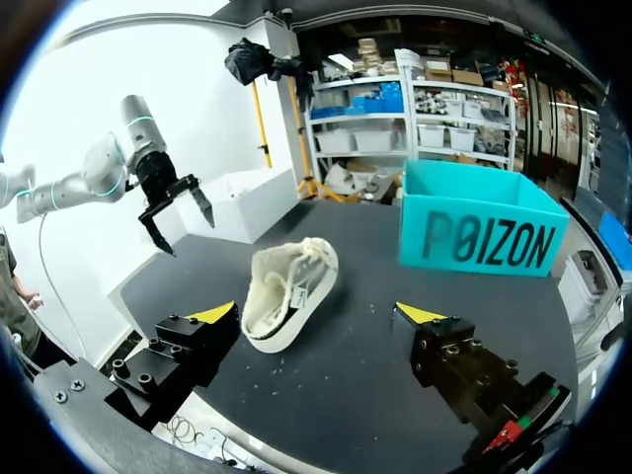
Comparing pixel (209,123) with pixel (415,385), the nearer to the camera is pixel (415,385).
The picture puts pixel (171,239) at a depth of 137 cm.
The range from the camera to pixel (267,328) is 29 cm.
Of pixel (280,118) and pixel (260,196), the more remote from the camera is pixel (280,118).
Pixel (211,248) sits 59 cm from the camera.
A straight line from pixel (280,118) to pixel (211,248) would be 200 cm long.
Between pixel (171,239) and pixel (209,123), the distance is 107 cm.
